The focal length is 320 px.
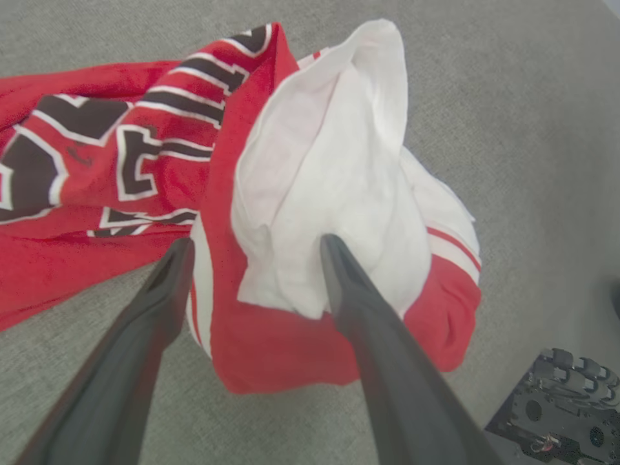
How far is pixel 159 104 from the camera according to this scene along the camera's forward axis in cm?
10.9

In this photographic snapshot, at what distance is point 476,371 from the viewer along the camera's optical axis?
0.633 ft

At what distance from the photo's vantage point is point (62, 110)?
10.2cm

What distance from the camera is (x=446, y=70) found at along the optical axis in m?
0.240

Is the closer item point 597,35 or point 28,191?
point 28,191

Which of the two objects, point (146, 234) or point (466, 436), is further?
point (146, 234)

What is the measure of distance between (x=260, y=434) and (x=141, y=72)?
7.28 inches

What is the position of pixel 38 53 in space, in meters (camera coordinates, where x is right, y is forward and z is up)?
(-0.158, 0.159, 0.105)

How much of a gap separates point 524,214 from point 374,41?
0.560 feet

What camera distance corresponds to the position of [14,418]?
0.114 m

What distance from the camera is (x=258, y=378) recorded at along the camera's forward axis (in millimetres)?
114

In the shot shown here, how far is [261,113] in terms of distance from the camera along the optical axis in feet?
0.352

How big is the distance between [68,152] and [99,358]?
7.9 cm

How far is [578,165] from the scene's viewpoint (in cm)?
26.0

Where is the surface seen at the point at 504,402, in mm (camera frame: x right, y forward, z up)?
(111, 193, -98)

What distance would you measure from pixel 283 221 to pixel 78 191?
7.1cm

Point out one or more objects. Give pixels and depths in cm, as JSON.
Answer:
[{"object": "white cloth", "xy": [326, 167], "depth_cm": 11.3}]

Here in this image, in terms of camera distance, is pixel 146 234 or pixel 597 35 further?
pixel 597 35
